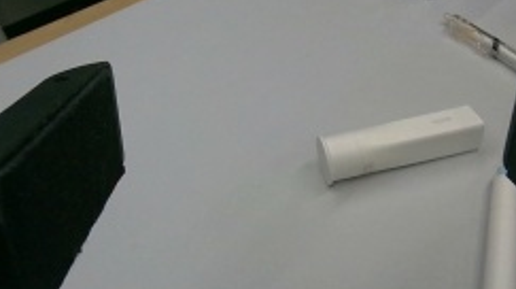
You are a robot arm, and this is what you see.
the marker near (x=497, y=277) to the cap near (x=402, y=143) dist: 8.0 cm
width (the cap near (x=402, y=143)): 2.3 cm
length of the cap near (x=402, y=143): 8.9 cm
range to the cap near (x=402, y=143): 24.5 cm
